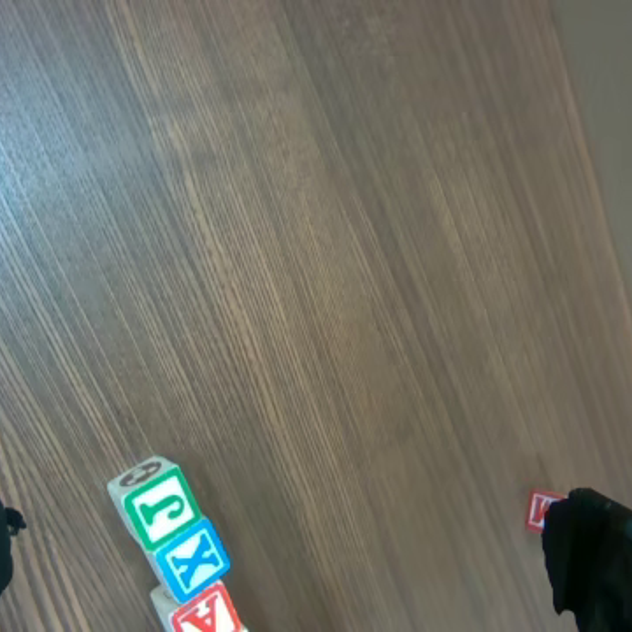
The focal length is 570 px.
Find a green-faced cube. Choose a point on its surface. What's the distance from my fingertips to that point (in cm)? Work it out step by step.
Where the fingertips would meet: pixel (281, 519), depth ≈ 9.5 cm
Green-faced cube: pixel (151, 494), depth ≈ 25.7 cm
Forward = object depth − fingertip depth = 25.7 − 9.5 = 16.2 cm
Right of the fingertips ≈ -6.0 cm
Down from the fingertips ≈ 4.6 cm
Distance = √(forward² + right² + down²) = √(16.2² + (-6.0)² + 4.6²) = 17.9 cm
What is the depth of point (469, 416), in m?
0.403
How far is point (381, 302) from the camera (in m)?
0.369
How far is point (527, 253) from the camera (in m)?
0.444
